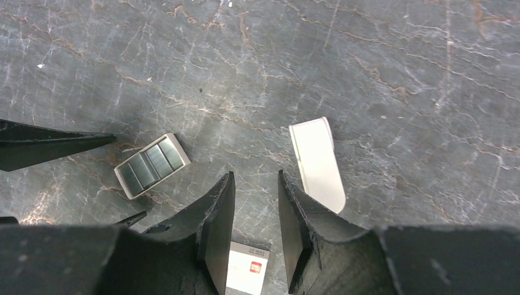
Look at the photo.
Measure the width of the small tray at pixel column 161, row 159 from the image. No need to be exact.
Approximately 3 cm
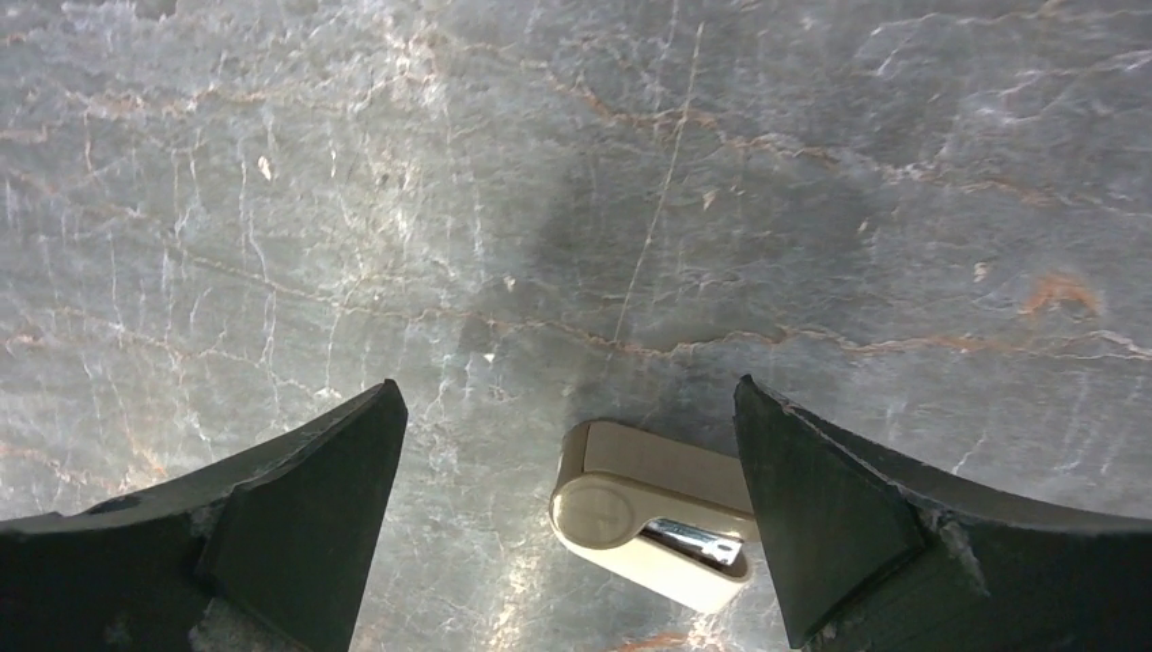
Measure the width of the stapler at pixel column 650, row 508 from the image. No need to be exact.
Approximately 5 cm
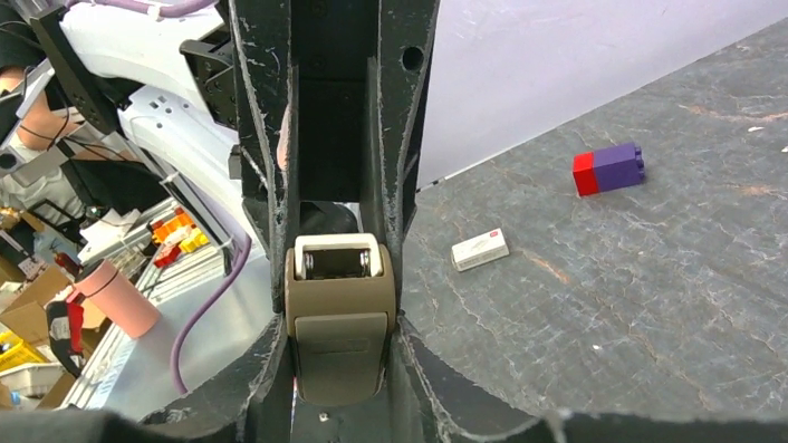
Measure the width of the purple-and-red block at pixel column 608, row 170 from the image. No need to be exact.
Approximately 4 cm
